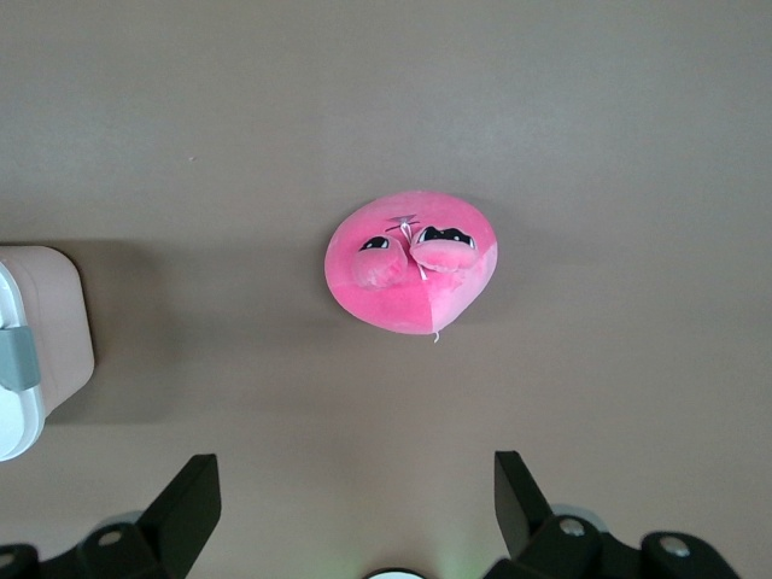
For the white lid at (22, 413) to end up horizontally centred in the image, which way sideways does it need to move? Answer in JSON. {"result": "right"}
Would you say the toy at (411, 258) is wider than 90 millimeters? Answer in JSON. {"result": true}
with the toy at (411, 258) as reference, is the white lid at (22, 413) up or down in the image
Answer in JSON. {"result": "down"}
The white lid at (22, 413) stays where it is. Does the toy at (411, 258) need to be moved left or right to reach it? Answer in JSON. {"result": "left"}
